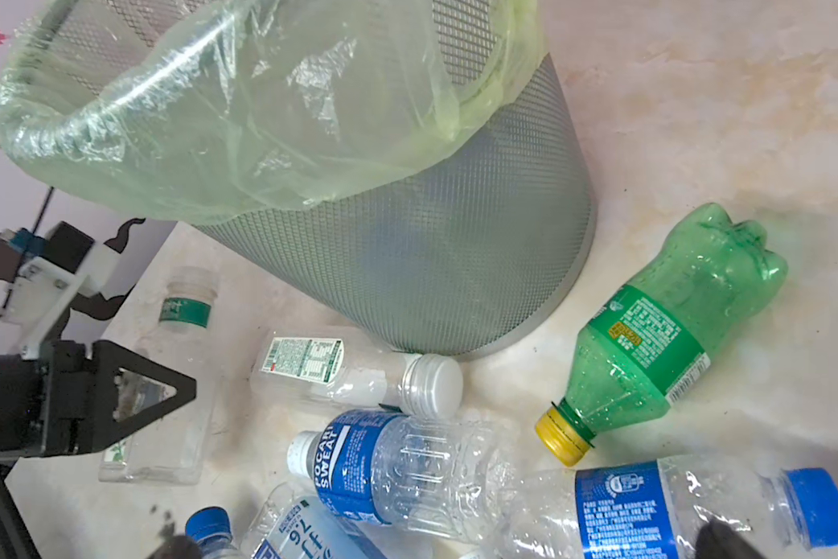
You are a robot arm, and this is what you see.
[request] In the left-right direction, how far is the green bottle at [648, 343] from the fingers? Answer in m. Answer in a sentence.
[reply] The left-right offset of the green bottle at [648, 343] with respect to the end effector is 0.108 m to the right.
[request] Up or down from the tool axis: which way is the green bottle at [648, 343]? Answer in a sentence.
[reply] In the gripper's frame, pointing straight at the green bottle at [648, 343] requires the gripper to move down.
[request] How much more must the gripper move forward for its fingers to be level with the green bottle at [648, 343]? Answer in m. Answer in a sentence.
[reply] Only counting the approach direction, the green bottle at [648, 343] is forward of the fingertip plane by 0.168 m.
